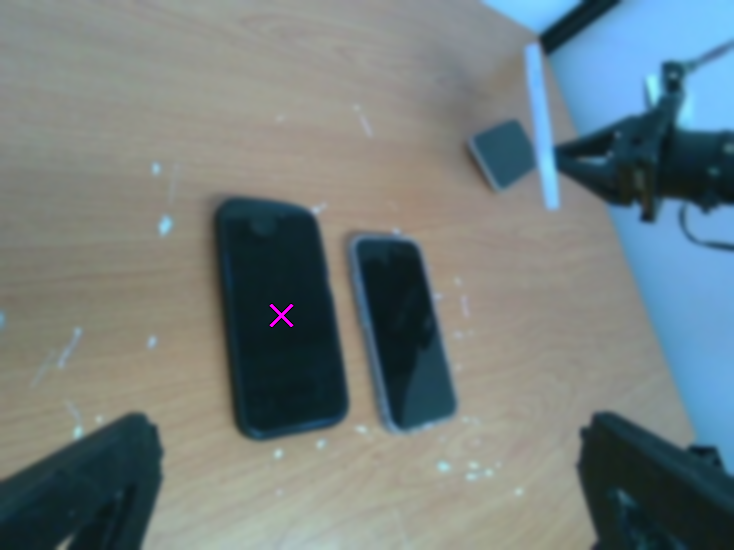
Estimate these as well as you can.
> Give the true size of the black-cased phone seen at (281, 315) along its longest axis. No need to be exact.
15 centimetres.
